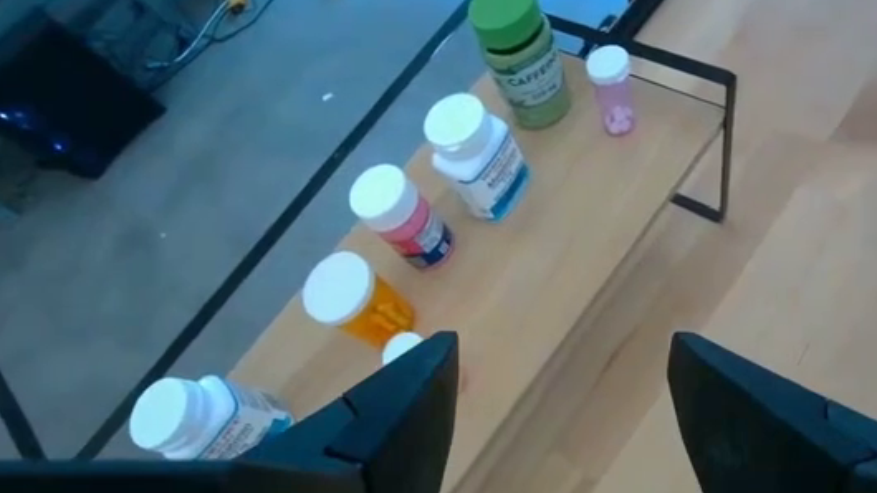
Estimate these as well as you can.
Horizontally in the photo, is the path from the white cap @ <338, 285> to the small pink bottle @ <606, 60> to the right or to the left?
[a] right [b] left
[a]
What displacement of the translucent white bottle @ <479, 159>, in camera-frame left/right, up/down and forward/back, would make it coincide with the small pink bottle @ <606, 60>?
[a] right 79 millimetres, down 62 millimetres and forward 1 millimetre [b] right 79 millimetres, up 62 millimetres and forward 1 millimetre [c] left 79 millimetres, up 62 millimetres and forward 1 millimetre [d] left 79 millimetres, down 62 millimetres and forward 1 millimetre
[b]
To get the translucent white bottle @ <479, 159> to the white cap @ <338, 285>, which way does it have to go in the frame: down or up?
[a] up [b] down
[b]
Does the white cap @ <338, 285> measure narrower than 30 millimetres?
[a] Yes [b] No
[b]
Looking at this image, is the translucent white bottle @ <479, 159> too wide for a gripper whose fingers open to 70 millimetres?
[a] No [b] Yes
[a]
